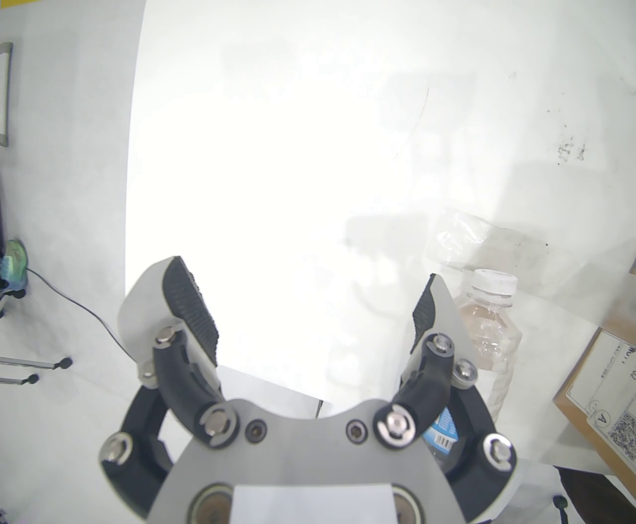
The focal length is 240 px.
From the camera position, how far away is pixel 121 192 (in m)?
0.966

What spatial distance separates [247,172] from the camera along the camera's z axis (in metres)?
0.229

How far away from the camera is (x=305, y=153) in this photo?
0.214 m

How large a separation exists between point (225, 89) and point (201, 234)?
0.143 meters

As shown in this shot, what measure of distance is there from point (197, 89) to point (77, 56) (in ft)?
4.431

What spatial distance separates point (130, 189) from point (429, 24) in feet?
1.070

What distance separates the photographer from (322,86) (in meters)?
0.198

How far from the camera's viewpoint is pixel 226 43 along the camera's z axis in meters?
0.204

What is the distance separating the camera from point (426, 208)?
206mm

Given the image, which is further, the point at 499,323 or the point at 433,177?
the point at 433,177

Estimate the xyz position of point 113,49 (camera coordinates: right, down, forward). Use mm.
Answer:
(-803, -878, 864)

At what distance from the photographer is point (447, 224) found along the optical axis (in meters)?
0.205

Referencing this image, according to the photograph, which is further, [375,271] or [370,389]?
[370,389]

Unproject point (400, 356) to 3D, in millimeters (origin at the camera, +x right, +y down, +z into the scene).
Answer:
(96, 96, 245)

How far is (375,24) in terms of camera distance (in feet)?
0.588

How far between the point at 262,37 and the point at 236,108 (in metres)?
0.063
